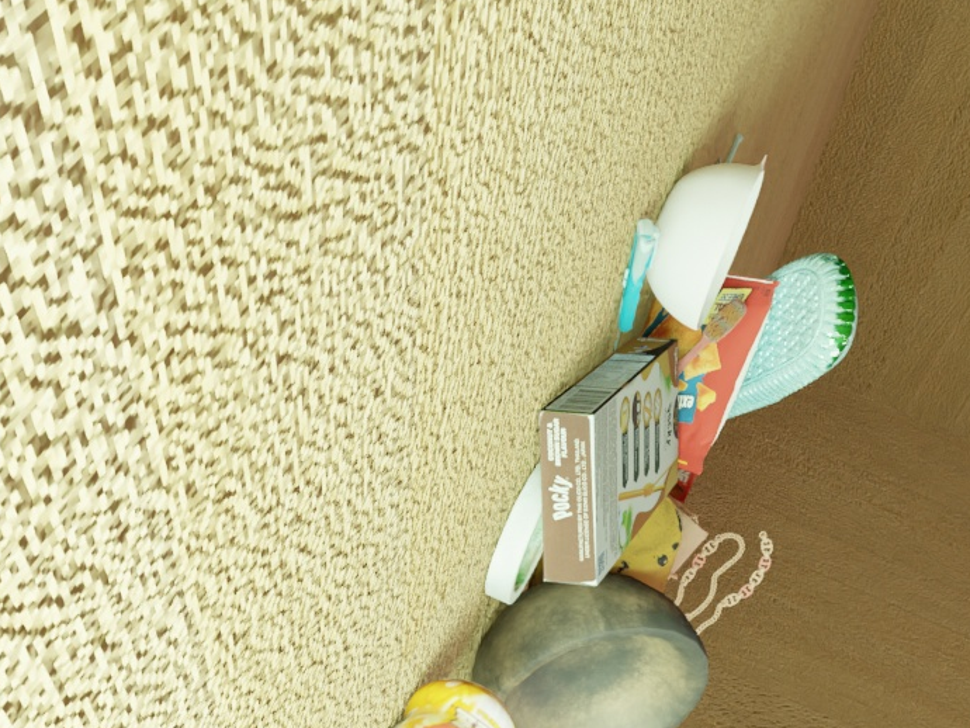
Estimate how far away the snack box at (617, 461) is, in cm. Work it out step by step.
Opposite edges: (606, 360), (604, 577)
Actual span ≈ 13.4 cm
Apparent span = √((606 - 604)² + (577 - 360)²) = 217 px
Focal length ≈ 1290 px
Depth = focal length × actual span / apparent span = 1290 × 13.4 / 217 = 79.7 cm
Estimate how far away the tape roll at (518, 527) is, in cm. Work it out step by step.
Opposite edges: (541, 468), (488, 596)
Actual span ≈ 8.6 cm
Apparent span = √((541 - 488)² + (596 - 468)²) = 139 px
Depth = focal length × actual span / apparent span = 1290 × 8.6 / 139 = 79.8 cm
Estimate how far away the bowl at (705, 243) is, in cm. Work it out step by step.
Opposite edges: (764, 157), (695, 329)
Actual span ≈ 12.4 cm
Apparent span = √((764 - 695)² + (329 - 157)²) = 185 px
Depth = focal length × actual span / apparent span = 1290 × 12.4 / 185 = 86.5 cm
